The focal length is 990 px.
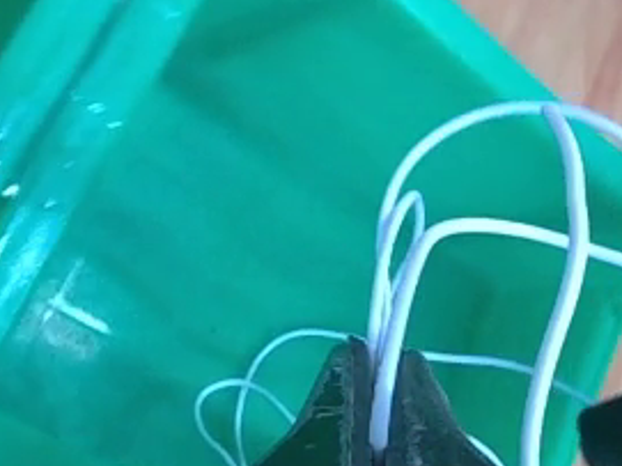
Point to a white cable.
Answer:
(568, 244)

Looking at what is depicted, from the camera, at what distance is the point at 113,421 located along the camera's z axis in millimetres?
237

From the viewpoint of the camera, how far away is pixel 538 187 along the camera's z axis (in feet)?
0.80

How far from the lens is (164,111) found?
0.815ft

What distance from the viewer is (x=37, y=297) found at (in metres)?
0.23

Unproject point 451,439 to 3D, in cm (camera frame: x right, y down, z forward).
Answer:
(1.5, 2.2, 10.4)

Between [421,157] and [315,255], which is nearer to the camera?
[421,157]

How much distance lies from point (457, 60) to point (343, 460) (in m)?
0.12

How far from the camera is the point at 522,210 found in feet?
0.83

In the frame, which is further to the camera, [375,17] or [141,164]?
[141,164]

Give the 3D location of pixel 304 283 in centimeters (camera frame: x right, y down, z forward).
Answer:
(-0.1, 1.4, 26.8)

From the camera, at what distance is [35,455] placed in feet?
0.49

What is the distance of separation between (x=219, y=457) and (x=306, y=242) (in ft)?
0.20

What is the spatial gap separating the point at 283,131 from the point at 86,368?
0.250 ft

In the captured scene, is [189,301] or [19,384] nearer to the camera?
[19,384]

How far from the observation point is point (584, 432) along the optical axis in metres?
0.21

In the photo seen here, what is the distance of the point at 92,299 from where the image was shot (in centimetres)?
23.7
